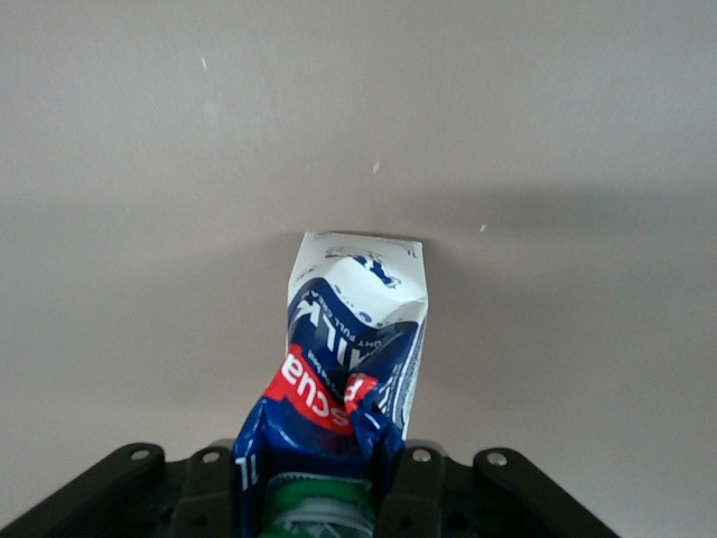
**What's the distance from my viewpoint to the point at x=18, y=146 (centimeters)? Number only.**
29.6

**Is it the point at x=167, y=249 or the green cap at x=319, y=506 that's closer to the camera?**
green cap at x=319, y=506

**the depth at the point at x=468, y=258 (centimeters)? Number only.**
31.0

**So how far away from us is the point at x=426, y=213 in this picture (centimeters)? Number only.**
30.2

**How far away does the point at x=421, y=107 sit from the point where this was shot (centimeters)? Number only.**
28.3

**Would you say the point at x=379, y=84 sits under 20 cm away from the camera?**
No.

